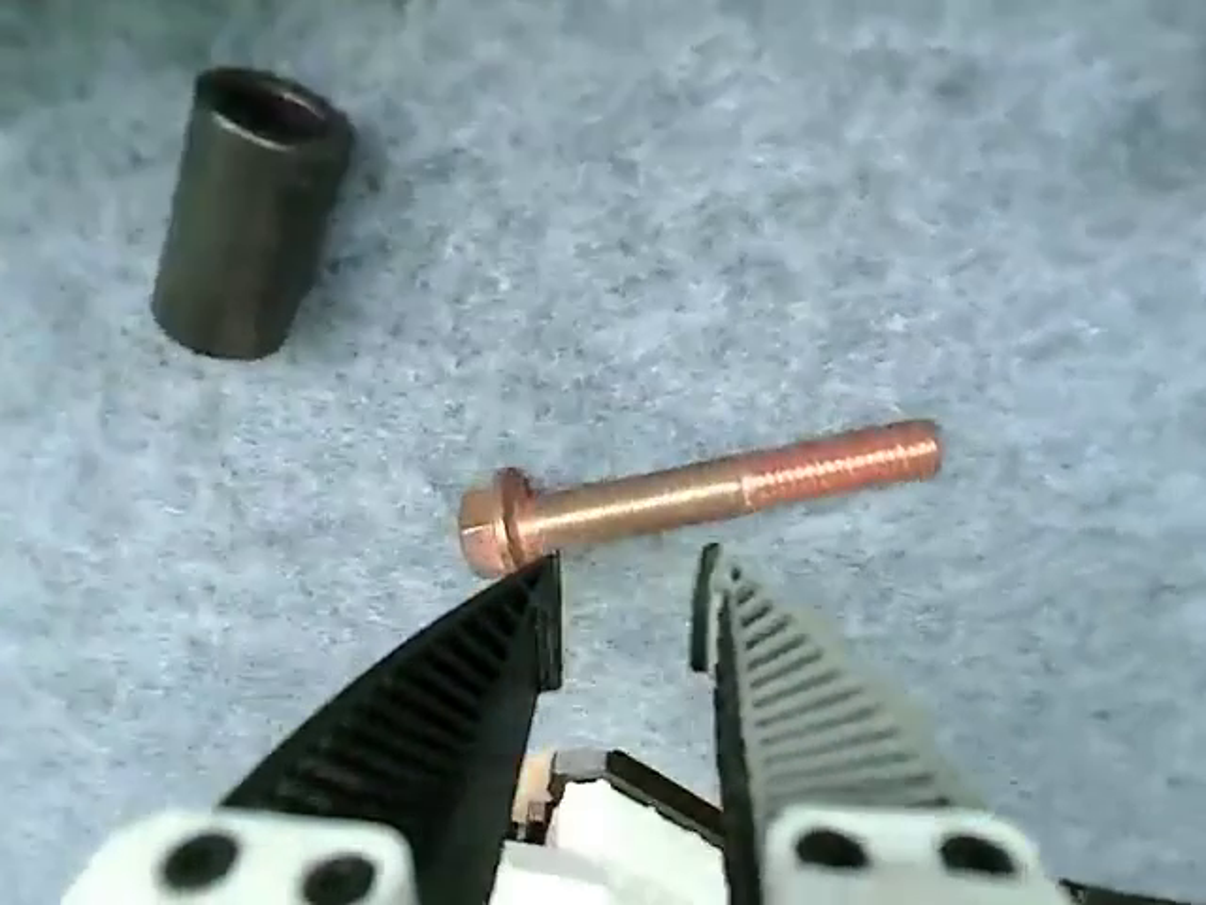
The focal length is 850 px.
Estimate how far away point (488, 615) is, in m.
0.12
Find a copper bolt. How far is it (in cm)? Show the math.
Position in the image: (698, 494)
Edges: (460, 532), (932, 424)
Span in the image = √((932 − 460)² + (532 − 424)²) = 484 px
Physical span ≈ 7.7 cm
Depth = focal length × physical span / span in the image = 850 × 7.7 / 484 = 13.5 cm
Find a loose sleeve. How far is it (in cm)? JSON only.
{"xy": [251, 212], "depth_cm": 10.5}
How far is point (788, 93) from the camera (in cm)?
9.9
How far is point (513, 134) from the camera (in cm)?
10.5
